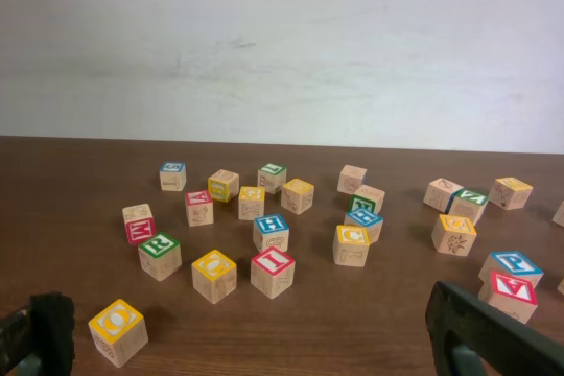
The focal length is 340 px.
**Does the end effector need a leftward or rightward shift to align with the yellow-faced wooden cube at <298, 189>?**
right

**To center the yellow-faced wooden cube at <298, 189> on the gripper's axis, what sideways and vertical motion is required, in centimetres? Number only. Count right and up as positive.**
(7.4, -11.8)

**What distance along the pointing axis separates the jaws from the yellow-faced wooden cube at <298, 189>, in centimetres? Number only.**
31.5

